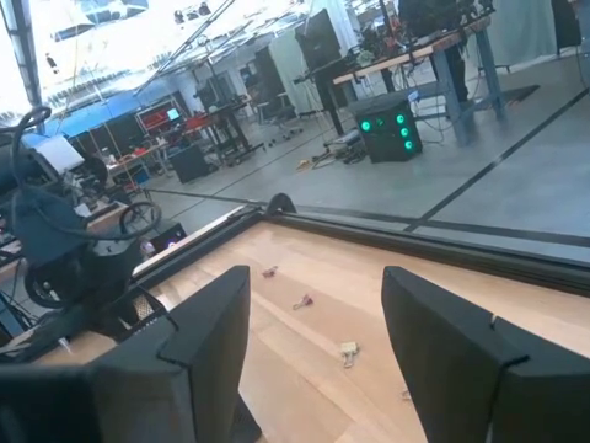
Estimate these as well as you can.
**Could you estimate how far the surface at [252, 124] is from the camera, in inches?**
It's 200.3 in away.

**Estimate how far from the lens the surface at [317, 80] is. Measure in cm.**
443.1 cm.

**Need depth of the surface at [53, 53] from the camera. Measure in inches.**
I'd say 165.3 in.

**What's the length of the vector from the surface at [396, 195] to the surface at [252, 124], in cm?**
It's about 267.7 cm.

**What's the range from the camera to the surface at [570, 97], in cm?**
Close to 335.2 cm.

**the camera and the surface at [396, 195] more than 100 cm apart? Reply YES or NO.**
YES

